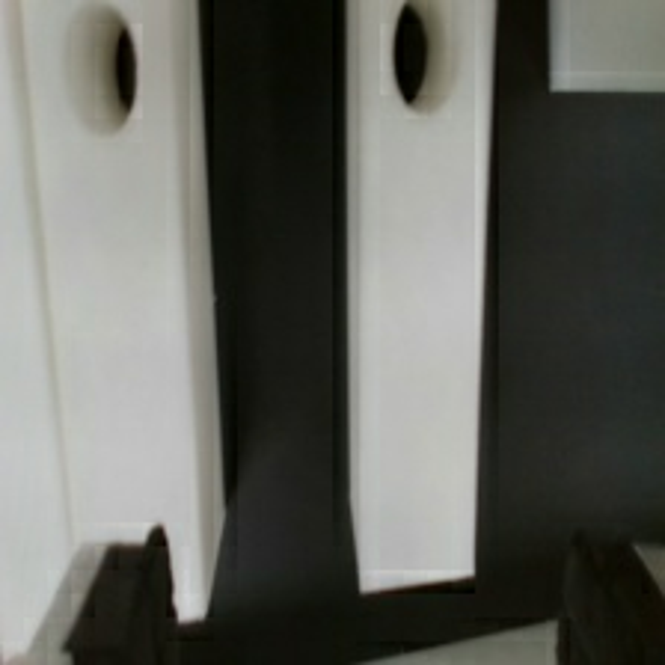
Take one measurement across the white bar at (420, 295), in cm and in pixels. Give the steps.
Actual size: about 3.2 cm
Edge pixels: (351, 295), (482, 295)
Size in pixels = 482 - 351 = 131 px
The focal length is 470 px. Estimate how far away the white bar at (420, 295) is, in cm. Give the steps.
Distance from the camera = focal length * actual size / size in pixels = 470 * 3.2 / 131 = 11.5 cm
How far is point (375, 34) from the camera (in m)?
0.104
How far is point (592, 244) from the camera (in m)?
0.145
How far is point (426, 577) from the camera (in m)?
0.122
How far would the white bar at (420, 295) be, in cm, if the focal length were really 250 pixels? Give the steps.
Distance from the camera = focal length * actual size / size in pixels = 250 * 3.2 / 131 = 6.1 cm
